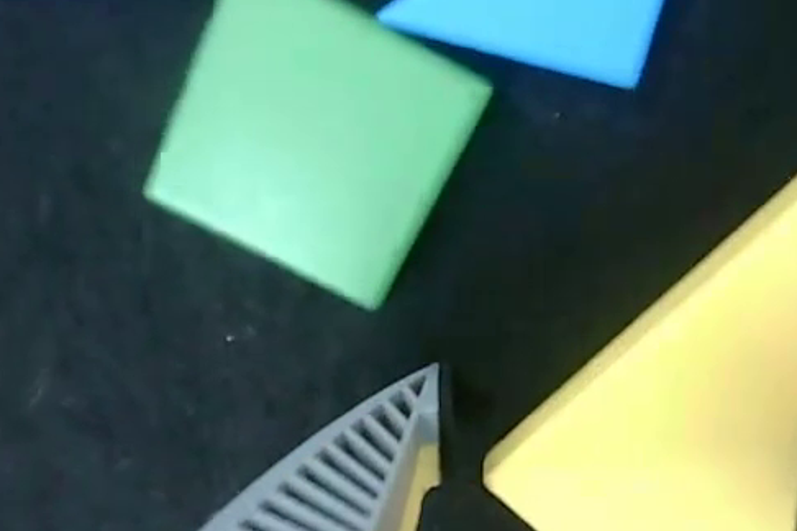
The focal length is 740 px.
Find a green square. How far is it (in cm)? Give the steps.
Pixel: (322, 128)
Edge pixels: (190, 70), (436, 193)
Span in pixels = sqrt((436 - 190)^2 + (193 - 70)^2) = 275 px
Real span ≈ 3.4 cm
Depth = focal length * real span / span in pixels = 740 * 3.4 / 275 = 9.1 cm
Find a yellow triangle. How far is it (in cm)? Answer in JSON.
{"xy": [656, 471], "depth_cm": 11.6}
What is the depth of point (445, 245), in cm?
10.9
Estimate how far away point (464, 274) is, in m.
0.110
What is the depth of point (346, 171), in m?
0.096
